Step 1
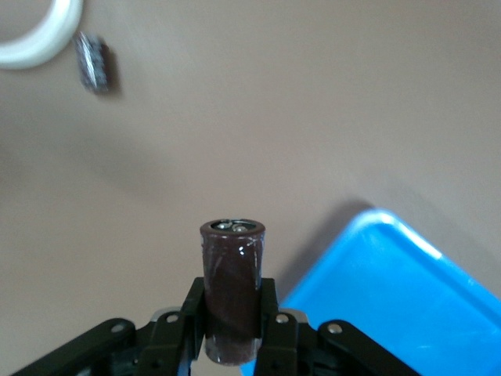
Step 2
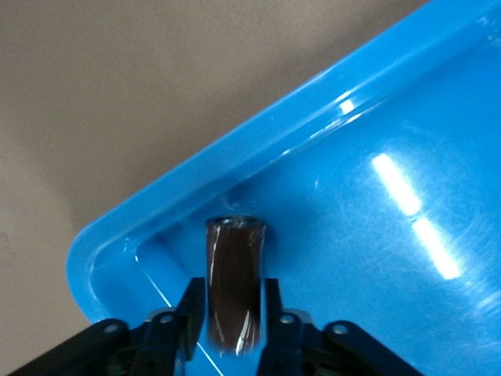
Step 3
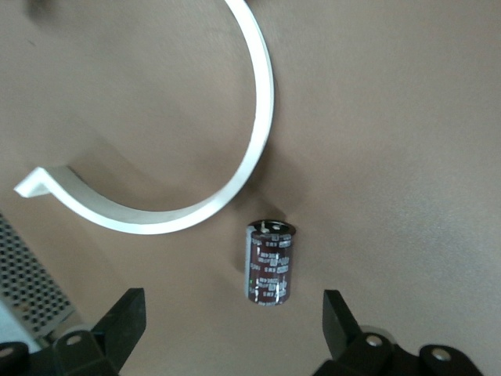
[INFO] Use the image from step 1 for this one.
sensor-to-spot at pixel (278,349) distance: 9.2 cm.
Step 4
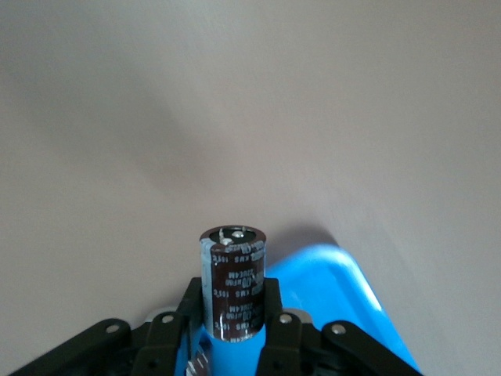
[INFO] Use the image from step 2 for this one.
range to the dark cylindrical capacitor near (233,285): 14.4 cm.
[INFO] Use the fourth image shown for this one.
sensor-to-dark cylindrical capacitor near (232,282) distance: 13.3 cm.
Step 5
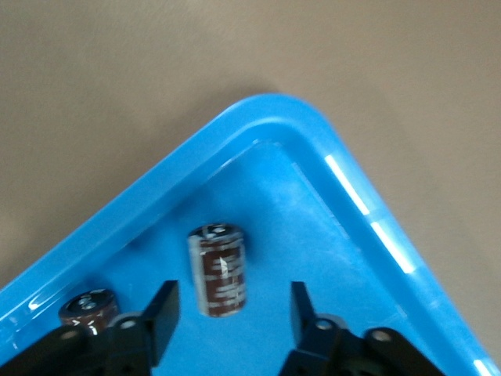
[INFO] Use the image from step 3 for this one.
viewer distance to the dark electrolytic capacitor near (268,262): 18.0 cm.
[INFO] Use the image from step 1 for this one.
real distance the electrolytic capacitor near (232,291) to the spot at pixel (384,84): 30.8 cm.
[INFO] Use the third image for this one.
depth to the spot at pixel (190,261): 21.8 cm.
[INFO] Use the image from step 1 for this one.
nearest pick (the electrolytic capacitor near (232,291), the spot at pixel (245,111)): The electrolytic capacitor near (232,291).
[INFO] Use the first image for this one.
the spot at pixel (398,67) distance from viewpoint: 33.8 cm.
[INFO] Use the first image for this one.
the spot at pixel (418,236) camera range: 33.8 cm.
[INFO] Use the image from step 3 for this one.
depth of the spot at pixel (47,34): 18.8 cm.
